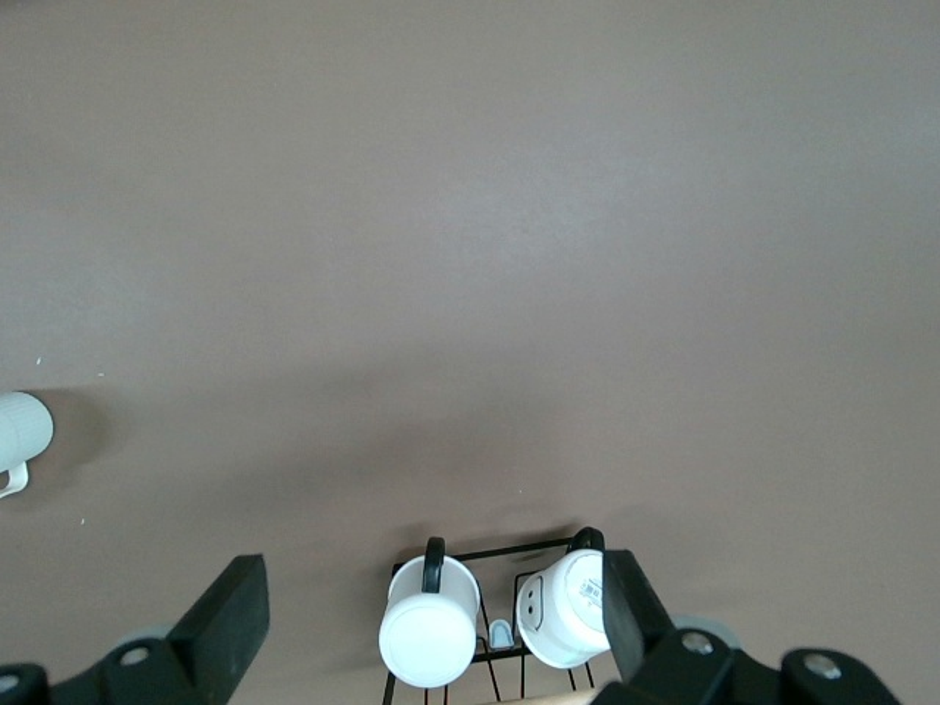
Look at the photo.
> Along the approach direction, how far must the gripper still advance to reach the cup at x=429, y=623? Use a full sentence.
To be level with the cup at x=429, y=623, the gripper must still advance 31.2 cm.
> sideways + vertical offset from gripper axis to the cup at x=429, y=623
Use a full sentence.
The alignment correction needed for the cup at x=429, y=623 in the tool frame is 2.5 cm left and 21.5 cm down.
